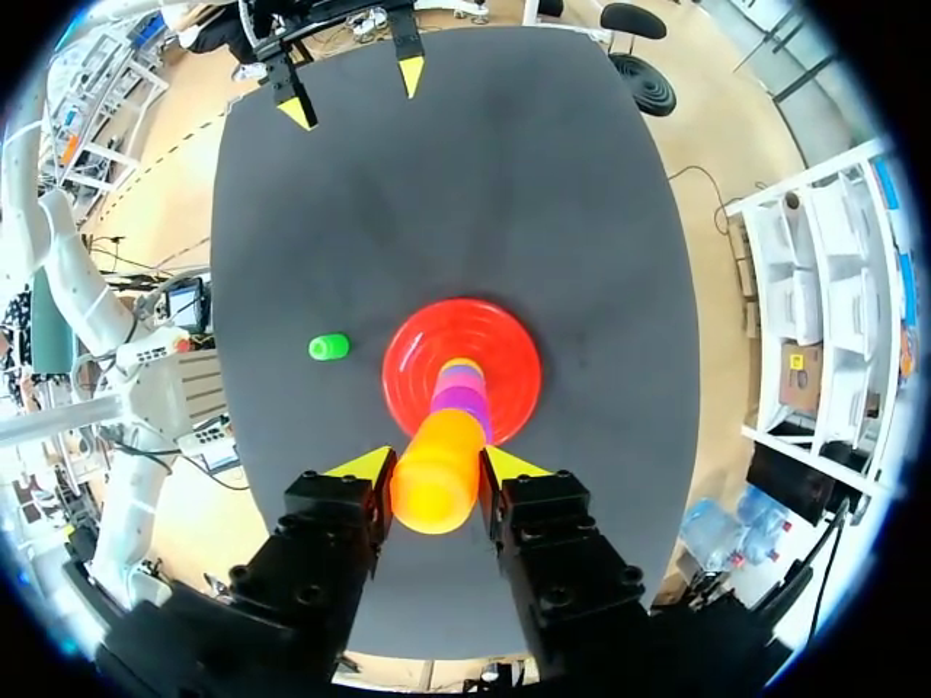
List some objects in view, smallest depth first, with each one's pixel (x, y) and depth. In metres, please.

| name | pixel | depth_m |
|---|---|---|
| green plastic cup | [330, 346] | 0.300 |
| red plate | [485, 333] | 0.310 |

